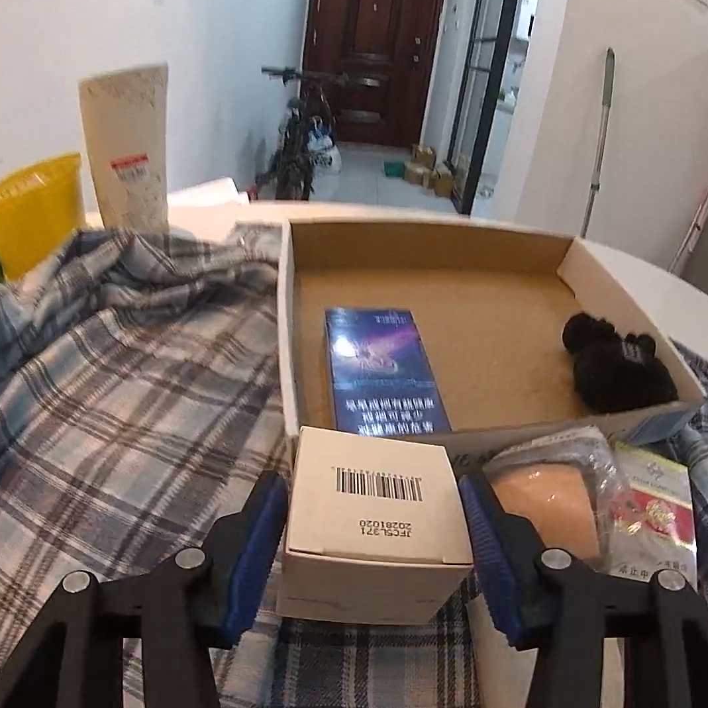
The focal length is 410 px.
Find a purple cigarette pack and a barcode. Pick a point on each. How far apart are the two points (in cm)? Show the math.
Purple cigarette pack: at (385, 392), depth ≈ 18.7 cm
Barcode: at (356, 482), depth ≈ 11.5 cm
Difference across the image ≈ 2.5 cm
Depth difference = 18.7 - 11.5 = 7.2 cm
Total distance = √(difference across the image² + depth difference²) = √(2.5² + 7.2²) = 7.6 cm
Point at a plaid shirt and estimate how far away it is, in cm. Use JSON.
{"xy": [47, 425], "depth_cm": 17.1}
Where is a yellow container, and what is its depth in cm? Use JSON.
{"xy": [50, 195], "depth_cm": 24.0}
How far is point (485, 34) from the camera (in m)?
1.880
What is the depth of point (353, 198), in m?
2.535
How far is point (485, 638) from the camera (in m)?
0.123
